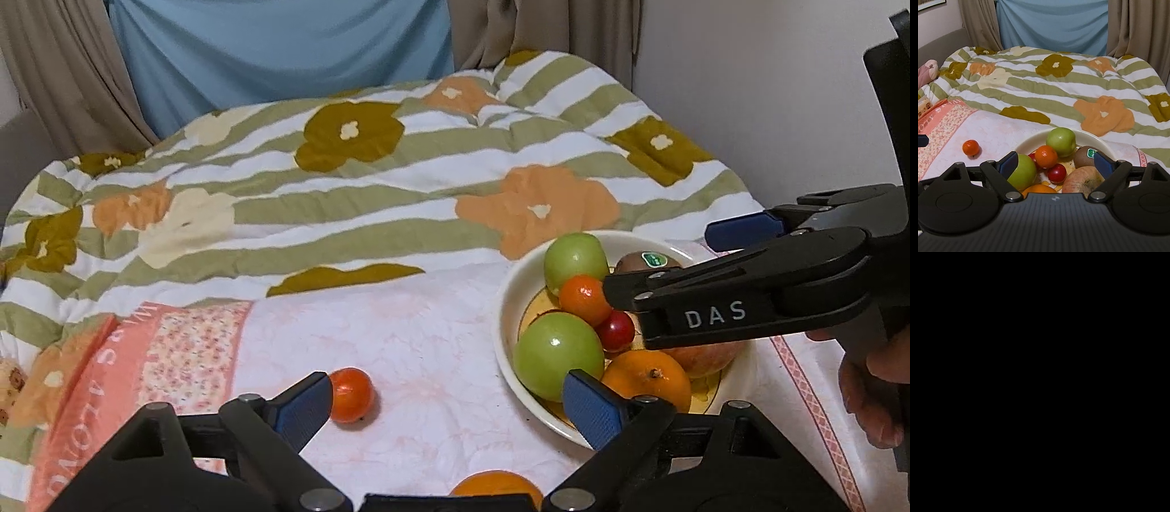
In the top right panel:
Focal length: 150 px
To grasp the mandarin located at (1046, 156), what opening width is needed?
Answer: 0.036 meters
